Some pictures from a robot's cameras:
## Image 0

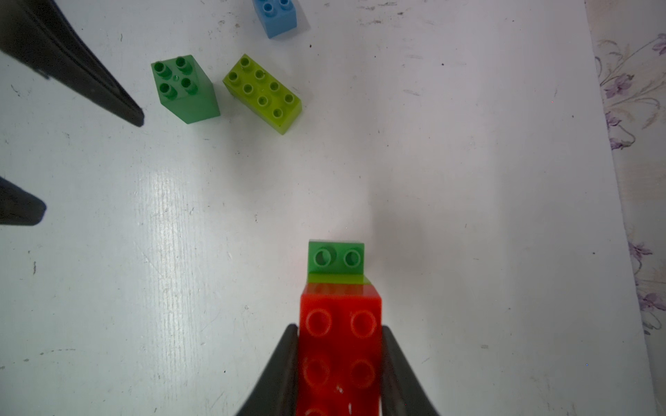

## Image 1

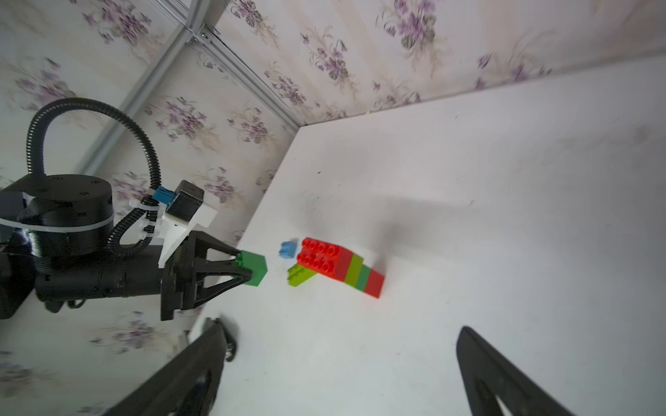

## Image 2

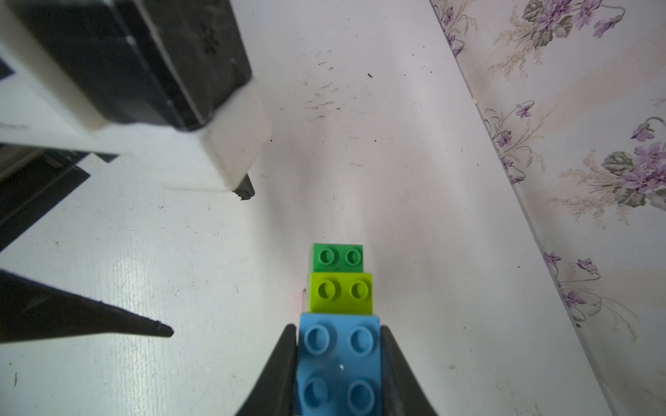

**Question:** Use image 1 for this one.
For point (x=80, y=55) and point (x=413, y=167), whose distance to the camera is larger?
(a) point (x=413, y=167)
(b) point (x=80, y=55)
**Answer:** (b) point (x=80, y=55)

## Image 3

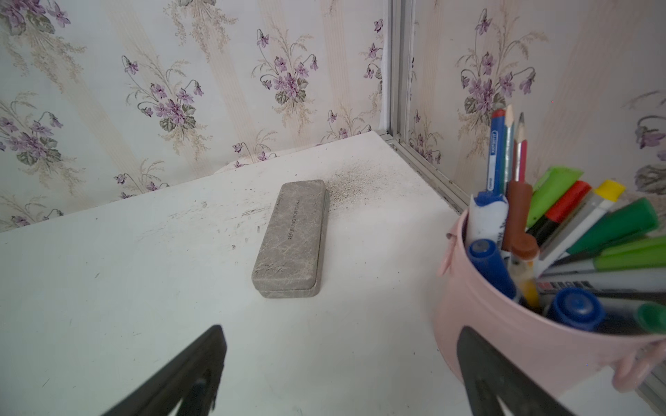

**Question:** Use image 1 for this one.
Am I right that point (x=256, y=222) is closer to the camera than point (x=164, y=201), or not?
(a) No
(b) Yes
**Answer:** (a) No

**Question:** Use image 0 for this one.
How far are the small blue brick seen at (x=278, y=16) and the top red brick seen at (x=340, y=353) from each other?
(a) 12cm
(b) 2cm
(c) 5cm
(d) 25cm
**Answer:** (d) 25cm

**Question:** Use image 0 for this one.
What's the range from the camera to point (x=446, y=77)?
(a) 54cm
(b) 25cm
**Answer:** (b) 25cm

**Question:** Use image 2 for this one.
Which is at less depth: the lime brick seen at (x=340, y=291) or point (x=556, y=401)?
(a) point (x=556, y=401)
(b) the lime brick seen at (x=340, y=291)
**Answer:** (b) the lime brick seen at (x=340, y=291)

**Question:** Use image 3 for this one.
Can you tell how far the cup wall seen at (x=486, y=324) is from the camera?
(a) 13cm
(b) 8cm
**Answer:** (a) 13cm

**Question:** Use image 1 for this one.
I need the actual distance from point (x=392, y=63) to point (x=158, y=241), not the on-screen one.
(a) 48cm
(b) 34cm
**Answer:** (a) 48cm

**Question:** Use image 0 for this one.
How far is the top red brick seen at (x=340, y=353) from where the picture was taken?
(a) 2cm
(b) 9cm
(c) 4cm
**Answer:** (b) 9cm

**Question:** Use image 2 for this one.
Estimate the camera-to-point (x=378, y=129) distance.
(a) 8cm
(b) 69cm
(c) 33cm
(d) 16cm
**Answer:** (c) 33cm

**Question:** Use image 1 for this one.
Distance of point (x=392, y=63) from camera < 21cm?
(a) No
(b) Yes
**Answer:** (a) No

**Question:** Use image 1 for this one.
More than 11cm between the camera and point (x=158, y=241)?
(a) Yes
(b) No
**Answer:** (a) Yes

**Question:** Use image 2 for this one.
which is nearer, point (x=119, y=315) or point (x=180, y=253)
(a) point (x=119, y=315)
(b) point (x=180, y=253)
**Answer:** (a) point (x=119, y=315)

